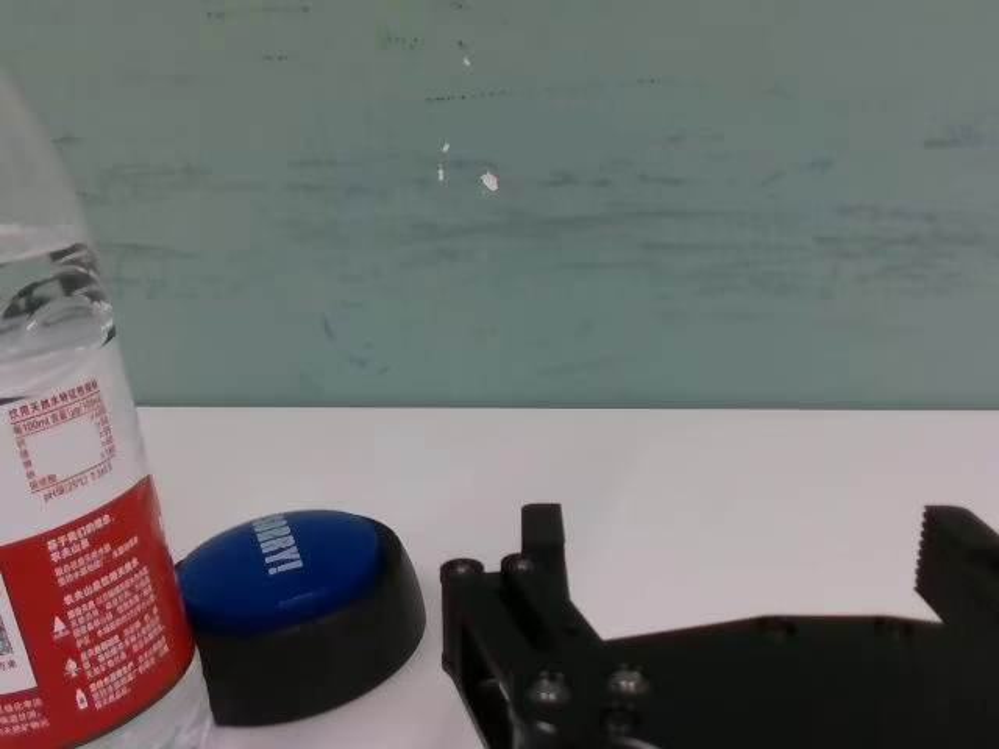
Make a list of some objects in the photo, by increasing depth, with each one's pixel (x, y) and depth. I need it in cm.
1. plastic water bottle: [97, 651], 21.9 cm
2. blue push button: [273, 571], 29.0 cm

